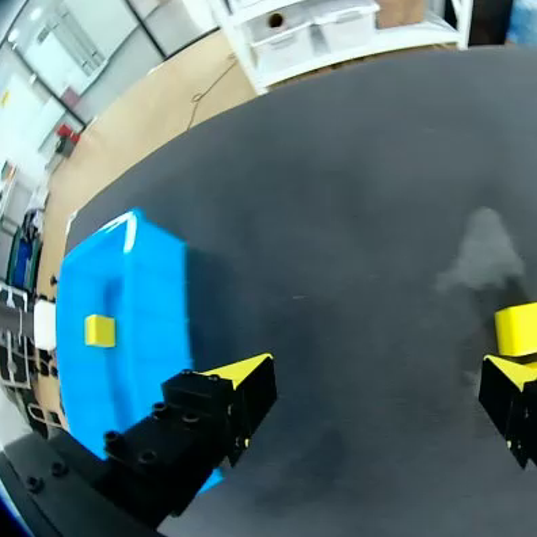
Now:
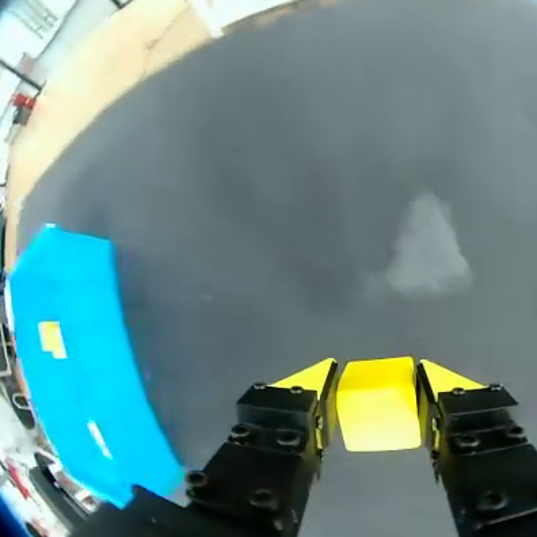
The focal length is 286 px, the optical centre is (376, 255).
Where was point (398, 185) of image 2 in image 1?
[457, 200]
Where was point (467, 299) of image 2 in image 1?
[522, 291]
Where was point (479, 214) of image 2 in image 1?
[525, 221]
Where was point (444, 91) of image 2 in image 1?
[485, 127]
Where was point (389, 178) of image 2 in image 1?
[450, 195]
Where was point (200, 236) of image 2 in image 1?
[283, 243]
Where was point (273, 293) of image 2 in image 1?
[353, 290]
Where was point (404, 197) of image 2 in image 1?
[464, 209]
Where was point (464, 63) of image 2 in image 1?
[498, 104]
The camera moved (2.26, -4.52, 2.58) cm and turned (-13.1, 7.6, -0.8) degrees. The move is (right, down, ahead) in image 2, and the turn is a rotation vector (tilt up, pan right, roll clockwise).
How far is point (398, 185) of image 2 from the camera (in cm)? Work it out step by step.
In image 1: (457, 200)
Lens distortion: small
With the camera's turn undone = (457, 200) rotated by (13.1, -7.6, 0.8) degrees = (423, 131)
Parallax in y = 131 - 185 = -54 px
Pixels from centre = 131 - 255 = -124 px
Depth = (focal length * move down - pixels from centre * move ahead) / parallax = (286 * (-4.52) - (-124) * 2.58) / (-54) = (-1292.72 - (-319.92)) / (-54) = -972.8 / (-54) = 18.0 cm
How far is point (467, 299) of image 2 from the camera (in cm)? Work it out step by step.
In image 1: (522, 291)
Lens distortion: too large to triangulate
Depth: about 17.5 cm
